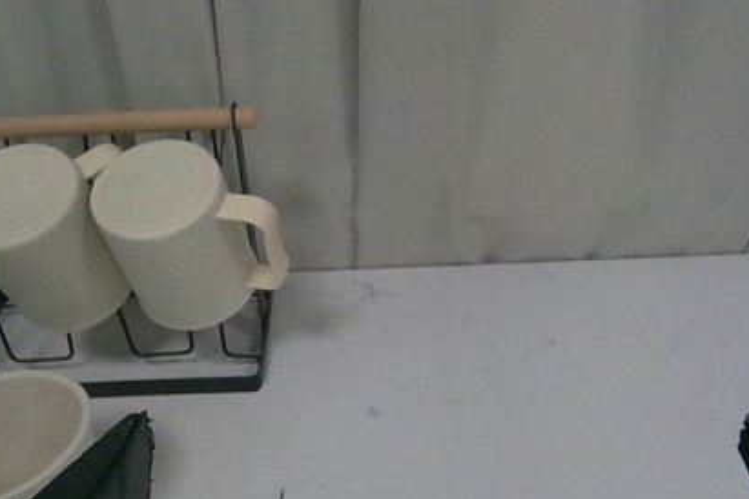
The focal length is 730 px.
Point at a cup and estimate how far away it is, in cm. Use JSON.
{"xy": [170, 219], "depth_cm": 39.6}
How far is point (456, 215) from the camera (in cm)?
59.0
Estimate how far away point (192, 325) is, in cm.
46.1
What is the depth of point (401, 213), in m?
0.587
